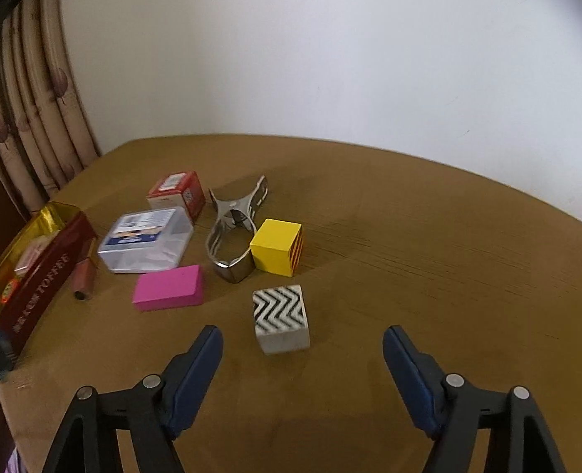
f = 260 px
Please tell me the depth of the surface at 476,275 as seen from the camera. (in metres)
0.164 metres
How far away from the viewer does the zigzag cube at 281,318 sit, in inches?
5.2 inches
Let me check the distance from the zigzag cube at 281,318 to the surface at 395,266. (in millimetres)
101 millimetres
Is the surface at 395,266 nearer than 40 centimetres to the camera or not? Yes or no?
Yes
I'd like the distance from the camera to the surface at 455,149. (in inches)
11.8 inches
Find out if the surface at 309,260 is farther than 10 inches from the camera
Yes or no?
No
